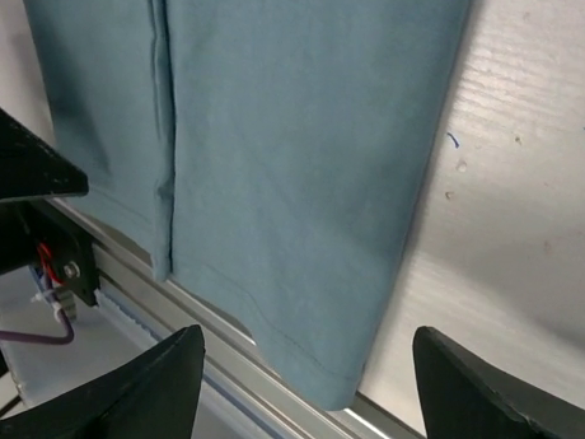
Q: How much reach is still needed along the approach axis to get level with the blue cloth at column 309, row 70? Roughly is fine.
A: 8cm
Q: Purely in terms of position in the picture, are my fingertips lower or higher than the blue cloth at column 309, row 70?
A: lower
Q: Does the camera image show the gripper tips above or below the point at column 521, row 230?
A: below
